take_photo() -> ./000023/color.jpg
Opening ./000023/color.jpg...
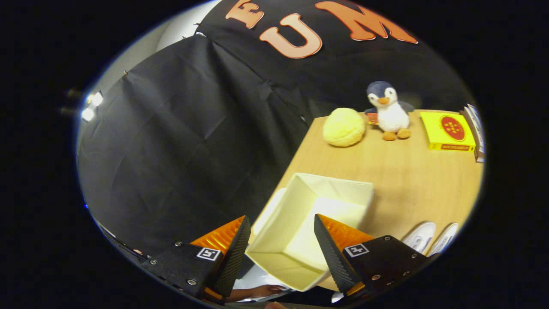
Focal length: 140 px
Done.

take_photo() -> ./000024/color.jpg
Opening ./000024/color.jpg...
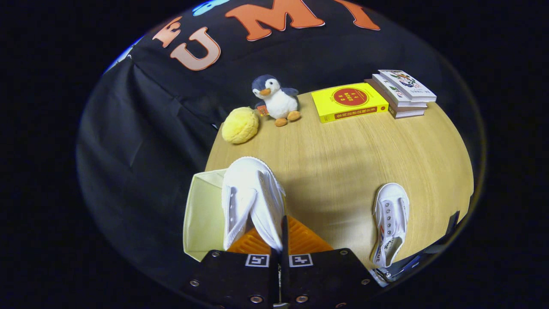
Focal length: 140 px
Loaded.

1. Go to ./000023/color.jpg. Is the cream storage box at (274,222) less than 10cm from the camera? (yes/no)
no
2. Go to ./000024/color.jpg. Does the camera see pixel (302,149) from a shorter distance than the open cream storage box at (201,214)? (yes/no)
no
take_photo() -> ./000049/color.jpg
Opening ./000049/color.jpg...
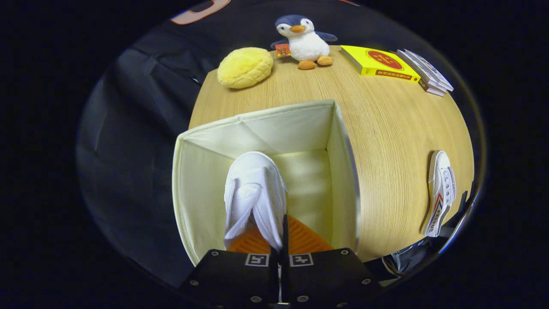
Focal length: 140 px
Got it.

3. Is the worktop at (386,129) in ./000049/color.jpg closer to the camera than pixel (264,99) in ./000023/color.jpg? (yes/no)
yes
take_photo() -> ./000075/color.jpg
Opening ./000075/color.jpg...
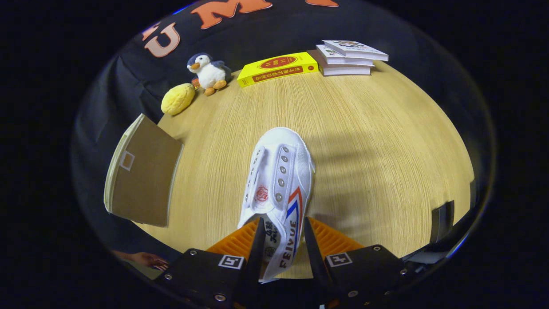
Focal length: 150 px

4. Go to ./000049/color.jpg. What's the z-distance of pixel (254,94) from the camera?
35cm
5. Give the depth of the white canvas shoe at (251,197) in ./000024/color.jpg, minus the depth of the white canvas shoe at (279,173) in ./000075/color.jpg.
-4cm
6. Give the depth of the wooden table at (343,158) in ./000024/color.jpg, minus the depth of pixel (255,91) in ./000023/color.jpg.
-48cm
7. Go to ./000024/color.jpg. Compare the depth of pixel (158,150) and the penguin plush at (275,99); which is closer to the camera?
the penguin plush at (275,99)
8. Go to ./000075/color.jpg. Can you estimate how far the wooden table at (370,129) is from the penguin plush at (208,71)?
56cm
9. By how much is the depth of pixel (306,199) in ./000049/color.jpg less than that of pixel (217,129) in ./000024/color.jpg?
79cm
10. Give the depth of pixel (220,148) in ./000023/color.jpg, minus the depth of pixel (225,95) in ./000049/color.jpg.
41cm
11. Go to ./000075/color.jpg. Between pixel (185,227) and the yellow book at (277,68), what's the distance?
53cm
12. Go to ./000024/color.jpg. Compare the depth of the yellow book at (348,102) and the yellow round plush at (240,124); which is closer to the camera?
the yellow book
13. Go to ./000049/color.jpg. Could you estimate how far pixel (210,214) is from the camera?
18cm
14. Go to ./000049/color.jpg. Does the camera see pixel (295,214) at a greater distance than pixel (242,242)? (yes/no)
yes
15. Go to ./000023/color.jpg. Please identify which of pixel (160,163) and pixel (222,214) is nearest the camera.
pixel (160,163)
